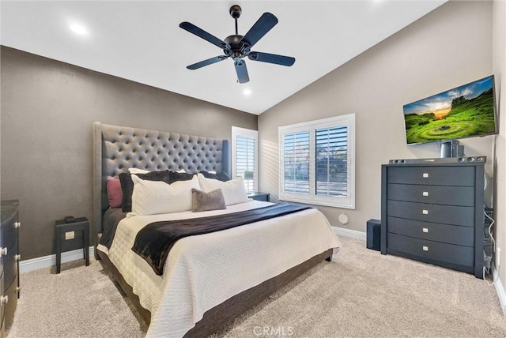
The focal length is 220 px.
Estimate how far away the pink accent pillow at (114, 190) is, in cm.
296.1
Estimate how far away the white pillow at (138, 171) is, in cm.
309.9
